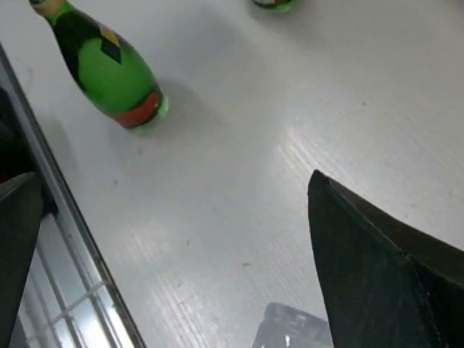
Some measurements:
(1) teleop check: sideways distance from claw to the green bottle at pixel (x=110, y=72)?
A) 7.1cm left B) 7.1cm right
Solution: A
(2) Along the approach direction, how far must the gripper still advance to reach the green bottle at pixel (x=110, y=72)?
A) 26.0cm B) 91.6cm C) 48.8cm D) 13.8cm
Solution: A
